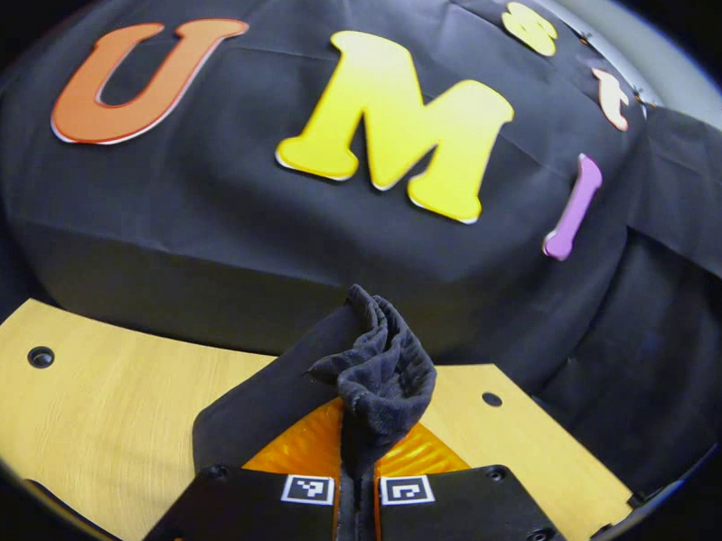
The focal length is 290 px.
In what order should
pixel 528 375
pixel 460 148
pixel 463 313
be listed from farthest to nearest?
1. pixel 528 375
2. pixel 463 313
3. pixel 460 148

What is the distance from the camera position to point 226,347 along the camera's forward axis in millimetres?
464

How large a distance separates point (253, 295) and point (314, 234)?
14.5 cm

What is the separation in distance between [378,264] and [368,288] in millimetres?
50

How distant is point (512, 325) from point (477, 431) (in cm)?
34.9

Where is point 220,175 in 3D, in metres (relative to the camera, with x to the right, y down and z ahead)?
(-0.191, -0.148, 0.343)

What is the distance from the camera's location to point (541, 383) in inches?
30.33

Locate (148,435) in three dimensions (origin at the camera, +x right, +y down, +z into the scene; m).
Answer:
(-0.251, 0.215, 0.214)

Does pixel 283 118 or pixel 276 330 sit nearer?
pixel 283 118

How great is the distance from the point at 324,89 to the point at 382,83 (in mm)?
86

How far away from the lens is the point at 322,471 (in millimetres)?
73

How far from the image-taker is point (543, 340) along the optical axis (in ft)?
2.349

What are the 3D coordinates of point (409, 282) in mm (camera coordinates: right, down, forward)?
(84, 23, 494)

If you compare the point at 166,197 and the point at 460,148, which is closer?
the point at 166,197

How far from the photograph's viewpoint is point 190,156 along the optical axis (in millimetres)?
319

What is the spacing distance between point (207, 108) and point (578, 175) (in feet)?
2.478

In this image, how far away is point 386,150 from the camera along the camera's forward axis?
38.9 cm

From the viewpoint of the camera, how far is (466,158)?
426 millimetres

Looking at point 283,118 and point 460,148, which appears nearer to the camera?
point 283,118

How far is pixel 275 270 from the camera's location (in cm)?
42.1

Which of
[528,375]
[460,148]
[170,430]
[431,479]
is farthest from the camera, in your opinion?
[528,375]

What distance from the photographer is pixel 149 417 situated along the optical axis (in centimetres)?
24.2

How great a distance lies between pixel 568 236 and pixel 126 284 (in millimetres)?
911
